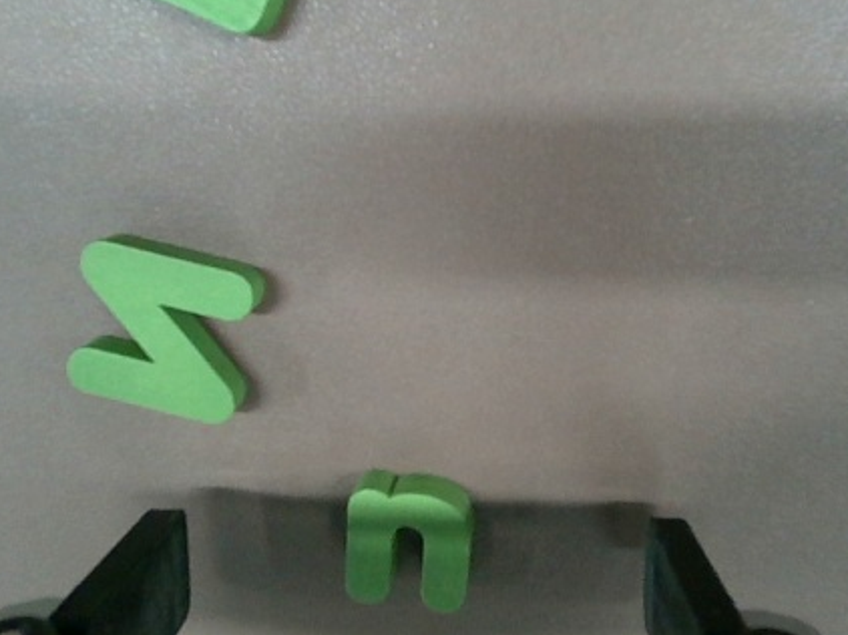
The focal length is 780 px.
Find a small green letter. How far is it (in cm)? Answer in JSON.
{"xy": [427, 503], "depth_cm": 14.4}
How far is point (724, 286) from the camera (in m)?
0.139
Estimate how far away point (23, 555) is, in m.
0.159
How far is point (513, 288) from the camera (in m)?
0.141
